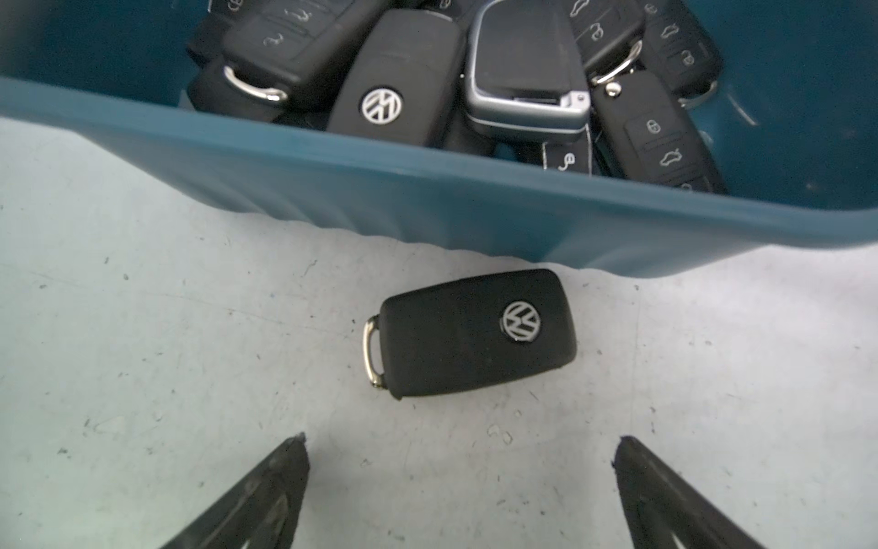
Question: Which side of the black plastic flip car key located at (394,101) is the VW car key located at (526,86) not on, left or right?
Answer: left

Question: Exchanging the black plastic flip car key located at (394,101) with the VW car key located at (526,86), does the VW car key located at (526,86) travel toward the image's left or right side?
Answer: left

